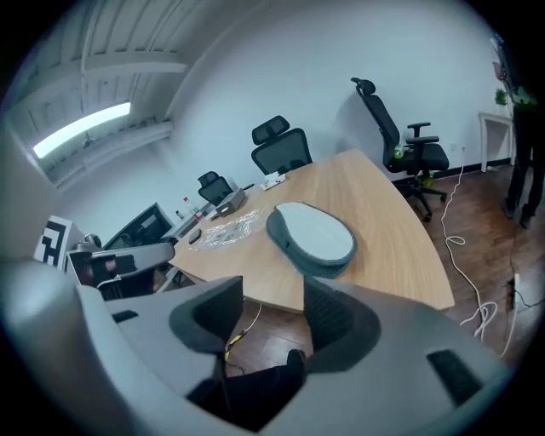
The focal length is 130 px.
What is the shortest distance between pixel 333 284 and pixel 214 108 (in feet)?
7.295

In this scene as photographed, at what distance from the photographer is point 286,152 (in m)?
1.094

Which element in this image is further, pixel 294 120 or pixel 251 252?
pixel 294 120

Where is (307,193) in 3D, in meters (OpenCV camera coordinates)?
(0.122, -0.075, 0.434)

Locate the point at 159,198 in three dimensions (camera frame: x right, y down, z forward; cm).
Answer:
(-231.0, -33.6, 213.0)

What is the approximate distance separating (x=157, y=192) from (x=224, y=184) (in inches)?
63.69

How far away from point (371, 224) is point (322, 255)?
4.81 inches

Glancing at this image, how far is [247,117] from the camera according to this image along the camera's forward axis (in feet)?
4.528

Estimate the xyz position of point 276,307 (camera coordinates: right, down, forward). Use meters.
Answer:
(0.006, 0.148, 0.179)

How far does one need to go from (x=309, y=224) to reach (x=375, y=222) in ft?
0.405

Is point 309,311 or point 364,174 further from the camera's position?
point 364,174

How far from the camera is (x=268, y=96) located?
3.791ft

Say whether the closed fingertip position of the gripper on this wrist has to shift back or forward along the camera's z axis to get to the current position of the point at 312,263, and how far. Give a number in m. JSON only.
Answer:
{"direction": "forward", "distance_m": 0.082}

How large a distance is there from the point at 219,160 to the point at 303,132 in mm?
1472

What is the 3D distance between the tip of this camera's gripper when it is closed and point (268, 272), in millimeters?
140

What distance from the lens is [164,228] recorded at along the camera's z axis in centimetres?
223.8

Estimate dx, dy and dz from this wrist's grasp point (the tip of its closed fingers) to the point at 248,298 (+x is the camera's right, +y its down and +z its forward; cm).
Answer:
(-3.7, 9.8, 10.1)

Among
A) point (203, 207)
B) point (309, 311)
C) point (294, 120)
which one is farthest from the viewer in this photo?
point (203, 207)

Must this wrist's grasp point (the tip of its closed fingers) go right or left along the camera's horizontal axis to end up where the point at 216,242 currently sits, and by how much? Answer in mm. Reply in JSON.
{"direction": "left", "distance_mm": 210}

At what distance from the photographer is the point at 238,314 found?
0.083 metres

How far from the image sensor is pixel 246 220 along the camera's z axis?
1.669ft

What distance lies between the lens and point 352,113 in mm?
987

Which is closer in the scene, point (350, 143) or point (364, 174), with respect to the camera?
point (364, 174)

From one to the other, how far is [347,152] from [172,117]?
2.899m

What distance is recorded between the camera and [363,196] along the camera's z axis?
273 mm

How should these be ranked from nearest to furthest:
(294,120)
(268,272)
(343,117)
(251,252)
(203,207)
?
1. (268,272)
2. (251,252)
3. (343,117)
4. (294,120)
5. (203,207)

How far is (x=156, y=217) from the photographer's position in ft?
6.943
